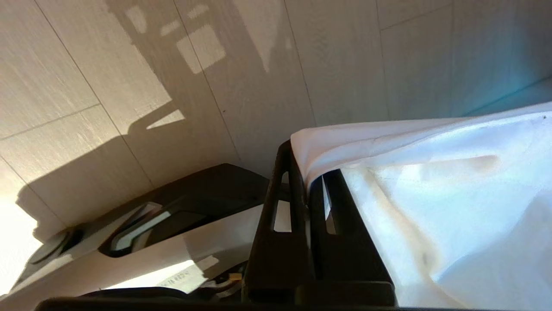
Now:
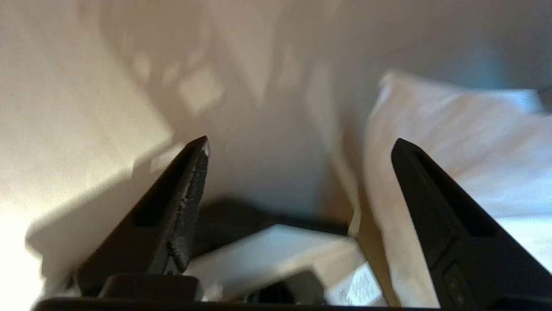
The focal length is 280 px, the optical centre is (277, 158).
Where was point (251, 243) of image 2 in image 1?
[248, 217]
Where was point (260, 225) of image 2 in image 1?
[258, 199]
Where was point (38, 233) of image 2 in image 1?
[28, 193]
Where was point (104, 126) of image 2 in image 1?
[96, 85]
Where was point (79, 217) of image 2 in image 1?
[71, 180]
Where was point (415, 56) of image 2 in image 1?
[432, 27]
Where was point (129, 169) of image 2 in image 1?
[123, 133]
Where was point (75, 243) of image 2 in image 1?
[68, 205]
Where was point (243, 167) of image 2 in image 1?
[242, 137]
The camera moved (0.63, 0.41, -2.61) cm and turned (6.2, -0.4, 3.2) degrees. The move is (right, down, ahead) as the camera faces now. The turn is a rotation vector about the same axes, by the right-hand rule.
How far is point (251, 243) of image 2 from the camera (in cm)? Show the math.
Same point in image 1: (248, 217)
Lens distortion: small
Without the rotation = (248, 217) rotated by (-6.2, 0.4, -3.2) degrees = (253, 251)
Shift in y = 251 - 243 = 8 px, too small to triangulate
Estimated depth ≈ 46.0 cm
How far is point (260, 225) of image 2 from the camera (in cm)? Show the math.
Same point in image 1: (258, 199)
Lens distortion: small
Without the rotation = (258, 199) rotated by (-6.2, 0.4, -3.2) degrees = (263, 232)
Shift in y = 232 - 225 = 7 px, too small to triangulate
Estimated depth ≈ 47.4 cm
